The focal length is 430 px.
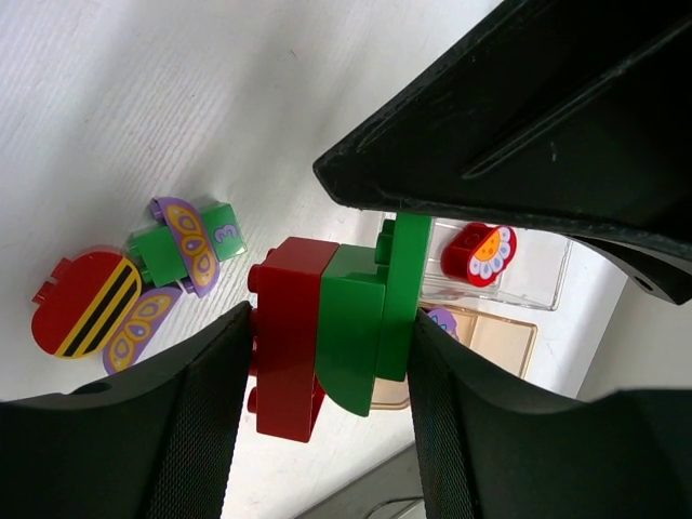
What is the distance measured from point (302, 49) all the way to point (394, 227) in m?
0.229

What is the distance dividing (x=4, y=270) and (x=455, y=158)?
0.257 metres

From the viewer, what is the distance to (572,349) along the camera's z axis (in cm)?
50.5

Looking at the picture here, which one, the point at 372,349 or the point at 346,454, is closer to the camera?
the point at 372,349

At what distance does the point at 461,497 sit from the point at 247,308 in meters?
0.089

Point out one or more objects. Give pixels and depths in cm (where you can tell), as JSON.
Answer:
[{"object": "peach bin", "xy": [503, 342], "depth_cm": 39.0}, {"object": "clear bin", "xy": [540, 283]}]

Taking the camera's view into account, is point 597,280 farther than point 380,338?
Yes

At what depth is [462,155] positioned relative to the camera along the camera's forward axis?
97 mm

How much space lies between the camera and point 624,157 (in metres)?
0.090

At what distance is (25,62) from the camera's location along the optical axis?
22.4 cm

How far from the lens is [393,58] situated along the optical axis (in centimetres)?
32.8

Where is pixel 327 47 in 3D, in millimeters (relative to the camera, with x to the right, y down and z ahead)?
(-14, -156, 301)

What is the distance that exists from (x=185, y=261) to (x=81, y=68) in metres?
0.122

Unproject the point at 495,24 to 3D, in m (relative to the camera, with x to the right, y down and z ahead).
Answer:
(0.031, -0.051, 0.088)

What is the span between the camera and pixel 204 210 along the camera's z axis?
0.253 metres

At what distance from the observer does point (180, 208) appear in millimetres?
243

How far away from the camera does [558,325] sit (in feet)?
1.589

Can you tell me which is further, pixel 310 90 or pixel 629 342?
pixel 629 342
